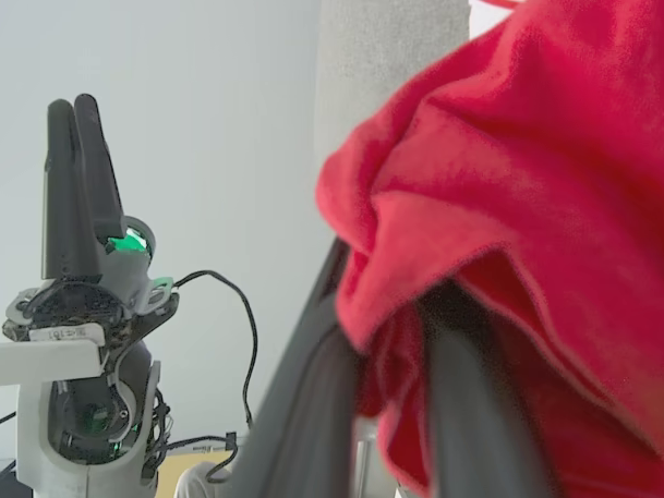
the spot at (9, 219) distance to camera ... 722 mm
the spot at (36, 51)/the spot at (4, 373) farther from lens ... the spot at (36, 51)
greater camera distance (the spot at (86, 175), the spot at (137, 388)) ... the spot at (137, 388)
camera depth of the spot at (116, 363) ... 303 mm
the spot at (111, 292) distance from lens ... 277 mm
the spot at (137, 388) ↔ the spot at (4, 373) distance ... 72 mm
